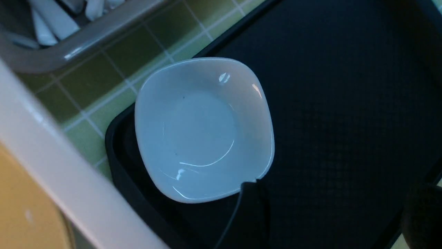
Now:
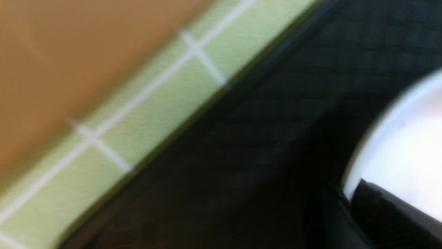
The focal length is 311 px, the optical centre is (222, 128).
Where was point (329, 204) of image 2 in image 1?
on the gripper
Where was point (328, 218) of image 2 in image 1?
on the gripper
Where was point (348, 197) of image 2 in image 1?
on the gripper
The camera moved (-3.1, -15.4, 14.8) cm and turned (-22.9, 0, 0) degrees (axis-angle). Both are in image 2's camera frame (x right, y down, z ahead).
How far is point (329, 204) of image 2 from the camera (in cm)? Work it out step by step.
Match in image 1: it moves with the camera, so can't triangulate
Estimated depth ≈ 9.9 cm
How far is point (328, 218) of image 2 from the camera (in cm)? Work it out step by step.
Match in image 1: it moves with the camera, so can't triangulate
Estimated depth ≈ 9.5 cm
